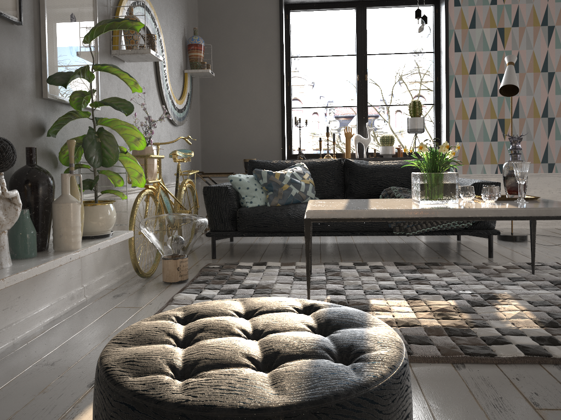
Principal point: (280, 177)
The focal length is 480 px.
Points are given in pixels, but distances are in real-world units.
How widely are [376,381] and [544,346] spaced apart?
1301 mm

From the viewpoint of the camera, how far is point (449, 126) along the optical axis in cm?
530

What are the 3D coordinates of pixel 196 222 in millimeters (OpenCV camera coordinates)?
(-519, 284, 2991)

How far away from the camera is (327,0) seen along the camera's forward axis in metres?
5.47

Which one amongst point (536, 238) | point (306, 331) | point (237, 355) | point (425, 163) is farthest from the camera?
point (536, 238)

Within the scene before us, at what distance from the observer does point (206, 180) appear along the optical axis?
5.50 metres

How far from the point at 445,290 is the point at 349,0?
3.83m

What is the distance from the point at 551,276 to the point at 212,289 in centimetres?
208

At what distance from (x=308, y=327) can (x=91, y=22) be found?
2.40m

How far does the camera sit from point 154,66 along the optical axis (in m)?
4.03

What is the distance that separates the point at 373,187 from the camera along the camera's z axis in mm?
4233

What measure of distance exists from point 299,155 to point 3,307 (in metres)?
3.81

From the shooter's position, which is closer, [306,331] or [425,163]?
[306,331]

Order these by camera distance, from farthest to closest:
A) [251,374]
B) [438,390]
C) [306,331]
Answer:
[438,390], [306,331], [251,374]

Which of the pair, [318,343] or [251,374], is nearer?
[251,374]

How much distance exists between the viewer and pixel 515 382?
5.34 feet

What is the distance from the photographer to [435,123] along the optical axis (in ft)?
18.1

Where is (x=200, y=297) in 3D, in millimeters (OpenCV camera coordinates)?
(-441, 666, 2680)

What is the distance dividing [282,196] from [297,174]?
0.85 ft

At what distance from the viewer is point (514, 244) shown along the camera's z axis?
14.0 ft

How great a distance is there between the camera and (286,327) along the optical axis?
1204 mm

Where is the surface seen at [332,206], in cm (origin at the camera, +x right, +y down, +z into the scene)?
(28, 16, 265)

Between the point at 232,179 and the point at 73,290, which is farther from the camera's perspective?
the point at 232,179
